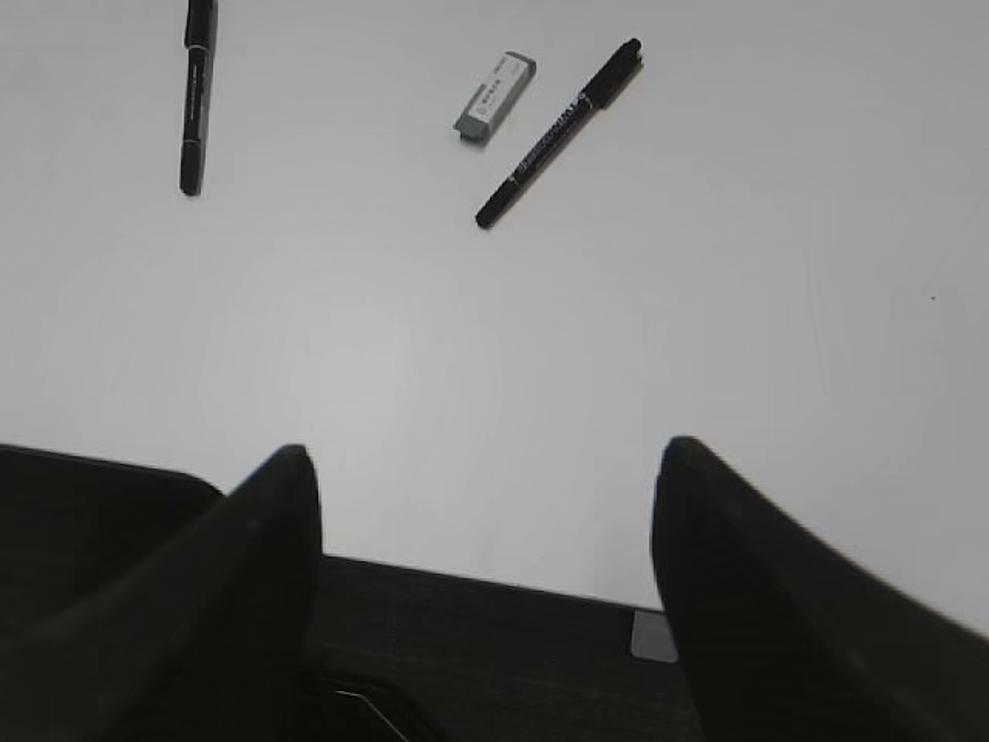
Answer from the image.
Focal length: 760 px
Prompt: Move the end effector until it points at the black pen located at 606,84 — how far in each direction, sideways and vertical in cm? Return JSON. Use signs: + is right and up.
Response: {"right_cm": 6.6, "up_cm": 3.2}

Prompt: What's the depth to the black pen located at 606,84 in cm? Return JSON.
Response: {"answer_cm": 39.5}

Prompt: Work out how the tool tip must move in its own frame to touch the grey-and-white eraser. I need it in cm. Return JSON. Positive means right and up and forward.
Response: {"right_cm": 1.1, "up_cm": 2.9, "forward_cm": 31.2}

